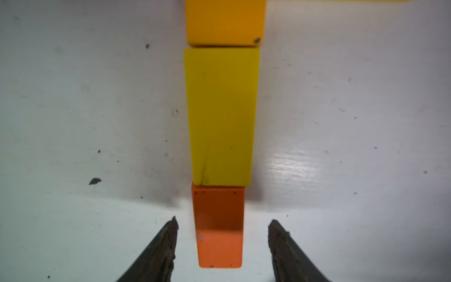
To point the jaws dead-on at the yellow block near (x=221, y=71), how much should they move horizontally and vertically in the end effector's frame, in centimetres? It's 0.1 cm left and 8.2 cm up.
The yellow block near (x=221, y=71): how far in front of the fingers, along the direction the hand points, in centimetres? Approximately 0.7 cm.
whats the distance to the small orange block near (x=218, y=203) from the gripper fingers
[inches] Something like 0.8 in.
